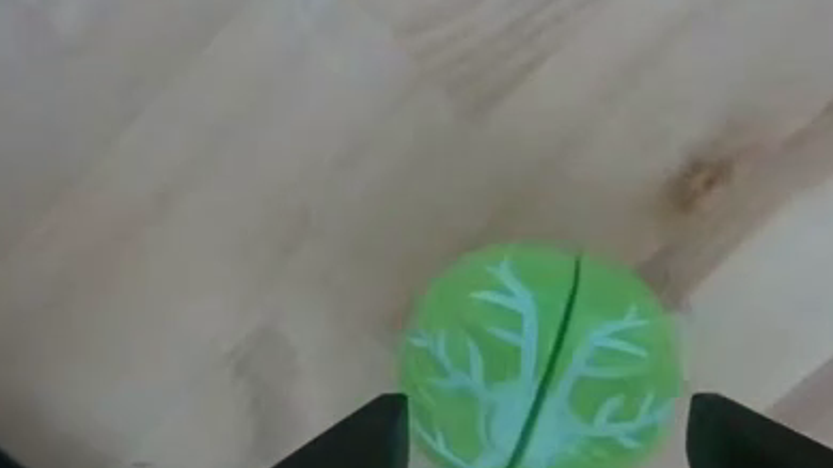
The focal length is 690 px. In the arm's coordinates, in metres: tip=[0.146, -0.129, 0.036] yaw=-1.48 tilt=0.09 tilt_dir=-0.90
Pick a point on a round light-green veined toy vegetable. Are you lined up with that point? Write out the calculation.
Round light-green veined toy vegetable: at (541, 375)
Going straight down, the gripper lands at: (543, 393)
Error right in the picture ≈ 0.000 m
Error up in the picture ≈ 0.004 m
Picture right, in the arm's axes = (cos(yaw), sin(yaw)) = (cos(-1.48), sin(-1.48)) = (0.091, -0.996)
Picture up, in the arm's axes = (-sin(yaw), cos(yaw)) = (0.996, 0.091)
Move = error right * picture right + error up * picture up = 0.000 * (0.091, -0.996) + 0.004 * (0.996, 0.091) = (0.004, 0.000) m
Target = tip + move = (0.146, -0.129) + (0.004, 0.000) = (0.150, -0.129) m
Length of the move = sqrt(0.004^2 + 0.000^2) = 0.004 m
Lined up (within 0.02 m)? 0.004 < 0.02, so yes
